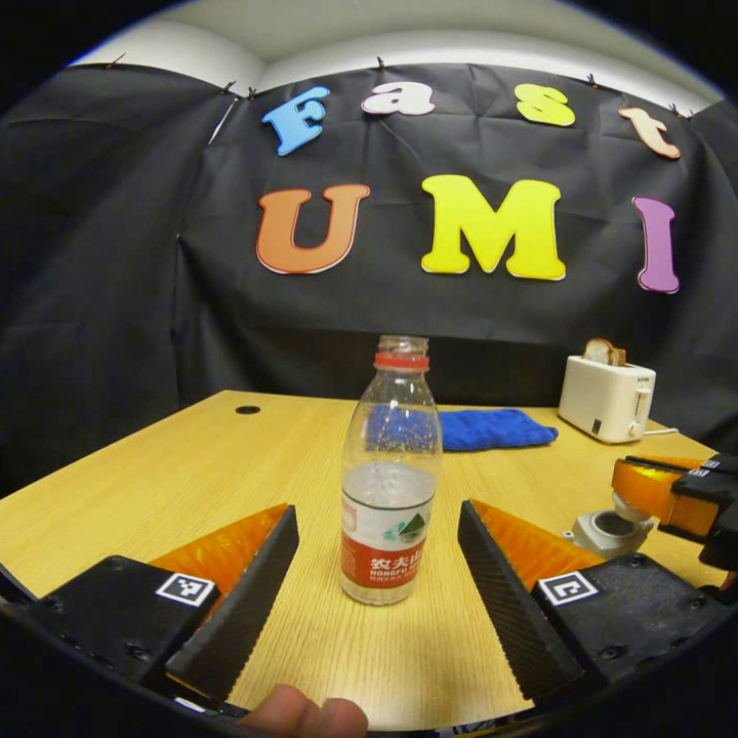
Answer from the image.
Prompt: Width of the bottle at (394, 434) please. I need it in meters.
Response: 0.050 m or so.

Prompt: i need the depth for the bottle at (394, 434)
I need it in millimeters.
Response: I'd estimate 157 mm.

